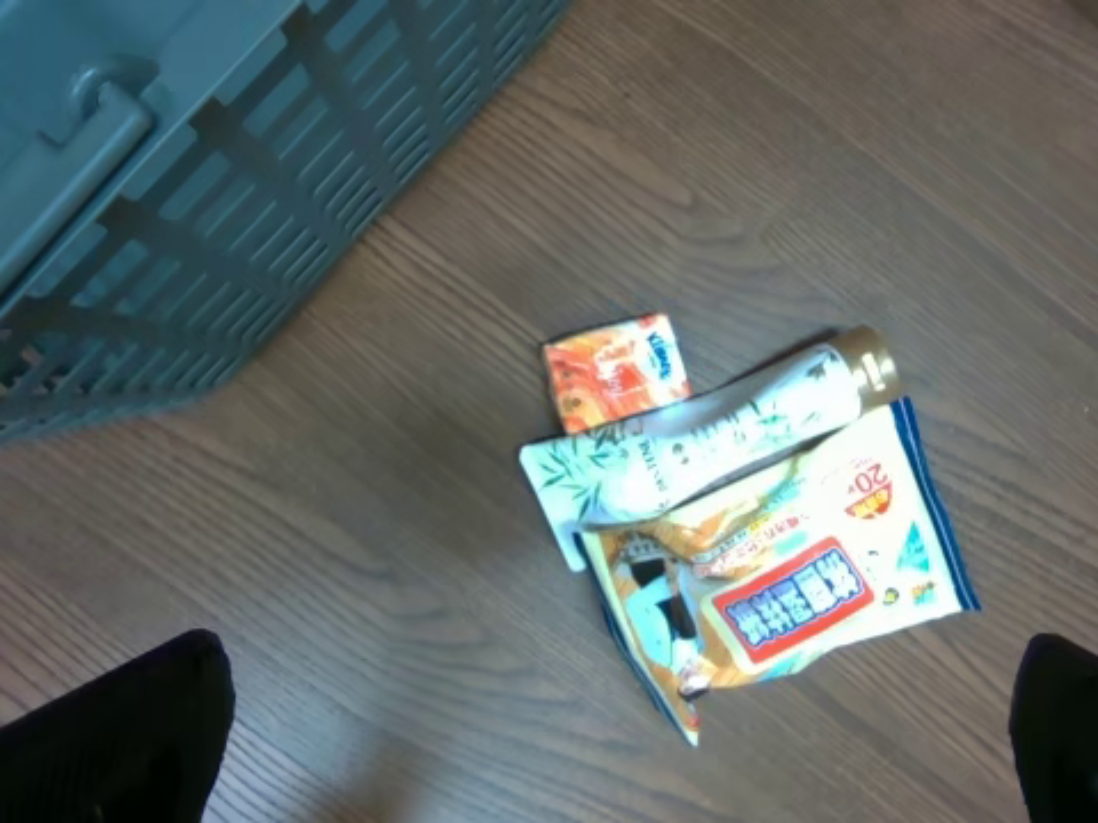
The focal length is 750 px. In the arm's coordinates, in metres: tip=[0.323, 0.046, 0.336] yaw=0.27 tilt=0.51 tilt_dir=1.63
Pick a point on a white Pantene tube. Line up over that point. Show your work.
White Pantene tube: pixel (616, 472)
Where the gripper would land: (542, 494)
Gap right in the picture ≈ 0.040 m
Gap up in the picture ≈ 0.014 m
Picture right, in the arm's axes = (cos(yaw), sin(yaw)) = (cos(0.27), sin(0.27)) = (0.964, 0.267)
Picture up, in the arm's axes = (-sin(yaw), cos(yaw)) = (-0.267, 0.964)
Move = gap right × picture right + gap up × picture up = 0.040 × (0.964, 0.267) + 0.014 × (-0.267, 0.964) = (0.035, 0.024) m
Goal = tip + move = (0.323, 0.046) + (0.035, 0.024) = (0.358, 0.070) m
Distance to move = √(0.035² + 0.024²) = 0.042 m
Lined up before moving (within 0.02 m)? 0.042 ≥ 0.02, so no
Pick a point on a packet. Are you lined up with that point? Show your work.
Packet: pixel (804, 561)
Where the gripper would land: (542, 494)
Gap right in the picture ≈ 0.146 m
Gap up in the picture ≈ -0.035 m
Picture right, in the arm's axes = (cos(yaw), sin(yaw)) = (cos(0.27), sin(0.27)) = (0.964, 0.267)
Picture up, in the arm's axes = (-sin(yaw), cos(yaw)) = (-0.267, 0.964)
Move = gap right × picture right + gap up × picture up = 0.146 × (0.964, 0.267) + (-0.035) × (-0.267, 0.964) = (0.150, 0.005) m
Goal = tip + move = (0.323, 0.046) + (0.150, 0.005) = (0.473, 0.051) m
Distance to move = √(0.150² + 0.005²) = 0.150 m
Lined up (within 0.02 m)? 0.150 ≥ 0.02, so no
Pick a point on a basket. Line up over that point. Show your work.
Basket: pixel (147, 152)
Where the gripper would land: (542, 494)
Gap right in the picture ≈ -0.109 m
Gap up in the picture ≈ 0.104 m
Picture right, in the arm's axes = (cos(yaw), sin(yaw)) = (cos(0.27), sin(0.27)) = (0.964, 0.267)
Picture up, in the arm's axes = (-sin(yaw), cos(yaw)) = (-0.267, 0.964)
Move = gap right × picture right + gap up × picture up = -0.109 × (0.964, 0.267) + 0.104 × (-0.267, 0.964) = (-0.133, 0.071) m
Goal = tip + move = (0.323, 0.046) + (-0.133, 0.071) = (0.190, 0.117) m
Distance to move = √((-0.133)² + 0.071²) = 0.151 m
Lined up before moving (within 0.02 m)? 0.151 ≥ 0.02, so no
